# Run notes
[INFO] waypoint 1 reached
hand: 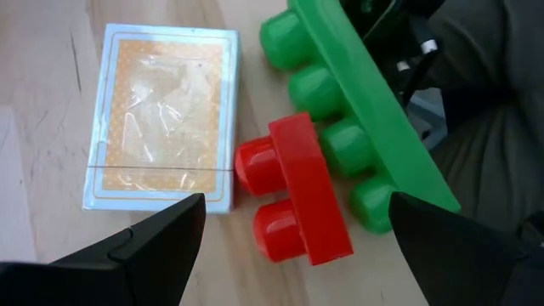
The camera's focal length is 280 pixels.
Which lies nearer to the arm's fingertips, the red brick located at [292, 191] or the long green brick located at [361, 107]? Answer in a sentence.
Considering the red brick located at [292, 191] and the long green brick located at [361, 107], the one nearest the gripper tips turns out to be the red brick.

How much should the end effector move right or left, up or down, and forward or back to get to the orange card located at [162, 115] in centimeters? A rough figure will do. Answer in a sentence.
The move that takes the tool tip to the orange card located at [162, 115], in its own frame, is 6 centimeters to the left, 3 centimeters up and 3 centimeters forward.

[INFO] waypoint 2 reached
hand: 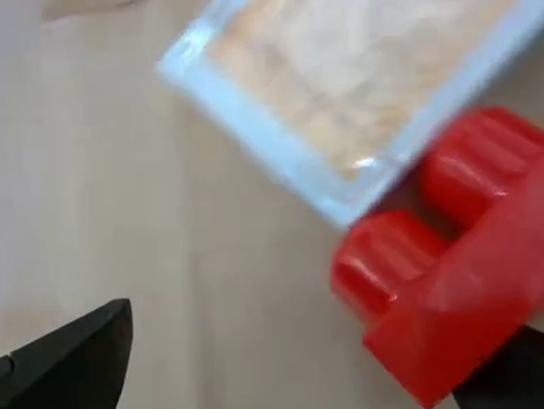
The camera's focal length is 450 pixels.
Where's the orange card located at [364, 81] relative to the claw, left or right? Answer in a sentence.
To grasp the orange card located at [364, 81], the jaws have to slide right.

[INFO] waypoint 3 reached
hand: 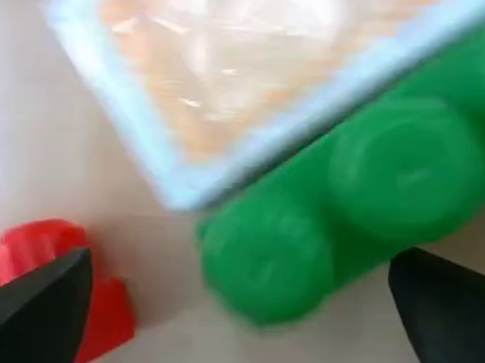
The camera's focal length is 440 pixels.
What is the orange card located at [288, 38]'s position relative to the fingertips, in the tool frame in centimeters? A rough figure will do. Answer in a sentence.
Seen from the gripper's frame, the fingertips reach the orange card located at [288, 38] by moving 1 centimeter to the right, 5 centimeters up and 1 centimeter forward.

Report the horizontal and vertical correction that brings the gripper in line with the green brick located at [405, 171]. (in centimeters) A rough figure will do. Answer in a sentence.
In the wrist camera view, aligning the jaws with the green brick located at [405, 171] takes a move of 2 centimeters to the right and 3 centimeters up.

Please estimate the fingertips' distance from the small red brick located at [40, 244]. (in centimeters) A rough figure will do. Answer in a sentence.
The distance separating the small red brick located at [40, 244] from the fingertips is 5 centimeters.

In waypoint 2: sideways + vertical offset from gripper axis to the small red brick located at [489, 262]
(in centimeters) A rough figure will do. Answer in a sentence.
To line the gripper up with the small red brick located at [489, 262], it should move 3 centimeters to the right and 3 centimeters up.

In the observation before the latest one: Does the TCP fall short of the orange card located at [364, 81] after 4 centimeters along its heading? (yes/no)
No.

